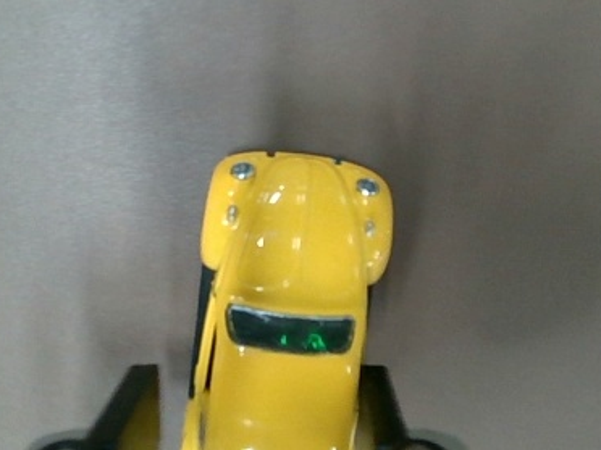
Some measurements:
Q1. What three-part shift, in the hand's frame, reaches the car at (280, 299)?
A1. right: 1 centimeter / up: 3 centimeters / back: 2 centimeters

